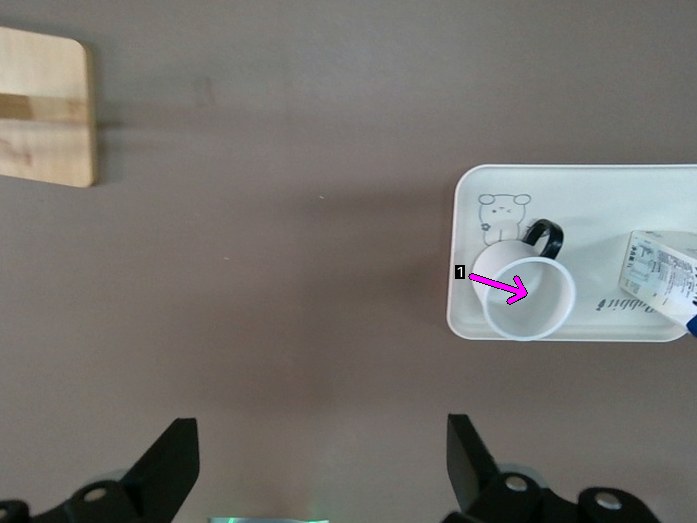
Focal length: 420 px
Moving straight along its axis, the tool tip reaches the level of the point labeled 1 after 14 in.
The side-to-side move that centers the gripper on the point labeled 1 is 9 in to the right.
